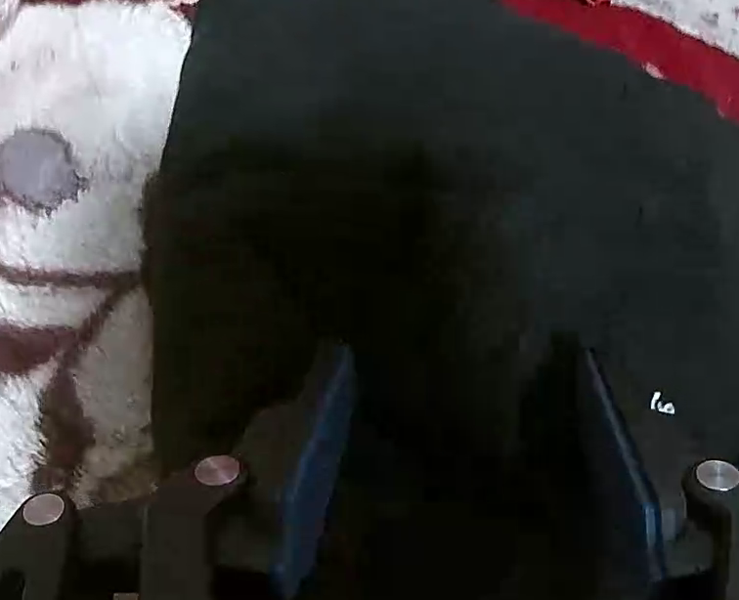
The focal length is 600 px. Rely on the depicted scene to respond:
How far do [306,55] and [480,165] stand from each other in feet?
0.16

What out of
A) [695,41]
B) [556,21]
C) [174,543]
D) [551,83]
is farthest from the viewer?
[695,41]

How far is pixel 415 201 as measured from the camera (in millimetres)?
128

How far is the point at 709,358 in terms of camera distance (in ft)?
0.46

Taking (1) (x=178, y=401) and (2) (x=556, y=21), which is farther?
(2) (x=556, y=21)

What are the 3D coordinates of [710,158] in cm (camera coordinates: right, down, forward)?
(10.0, -4.0, 15.4)

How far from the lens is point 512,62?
0.14 metres

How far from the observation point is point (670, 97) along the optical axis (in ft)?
0.51

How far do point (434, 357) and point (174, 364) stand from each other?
5.4 centimetres

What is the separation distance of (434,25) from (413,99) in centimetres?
2.6

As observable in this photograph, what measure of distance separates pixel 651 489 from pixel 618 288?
0.07 meters

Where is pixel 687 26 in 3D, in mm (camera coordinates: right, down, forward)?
(228, -196, 359)

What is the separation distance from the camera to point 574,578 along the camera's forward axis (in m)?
0.12

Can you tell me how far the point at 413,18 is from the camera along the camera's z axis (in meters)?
0.14

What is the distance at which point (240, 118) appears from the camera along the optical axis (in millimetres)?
132

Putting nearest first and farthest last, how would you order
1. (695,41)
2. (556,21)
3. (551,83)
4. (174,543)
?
(174,543)
(551,83)
(556,21)
(695,41)

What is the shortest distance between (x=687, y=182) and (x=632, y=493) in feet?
0.34

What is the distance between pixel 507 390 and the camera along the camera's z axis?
12.0 centimetres

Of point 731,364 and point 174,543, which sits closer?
point 174,543

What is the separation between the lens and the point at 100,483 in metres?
0.13

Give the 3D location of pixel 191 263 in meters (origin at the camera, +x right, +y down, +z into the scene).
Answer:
(-0.038, -0.007, 0.124)

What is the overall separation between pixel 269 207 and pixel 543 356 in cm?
6.6
